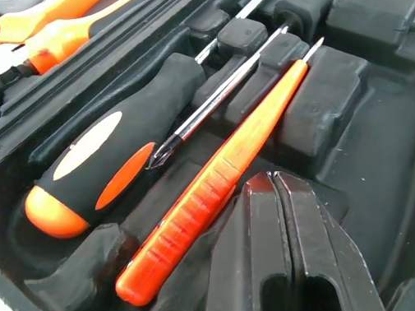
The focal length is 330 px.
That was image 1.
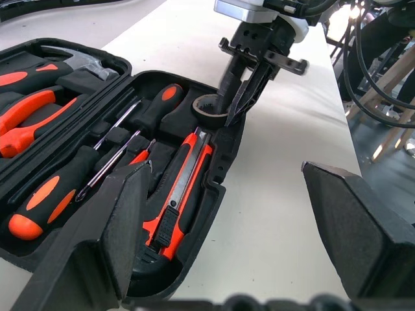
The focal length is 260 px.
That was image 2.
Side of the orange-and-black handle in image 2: left.
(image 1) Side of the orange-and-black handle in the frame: left.
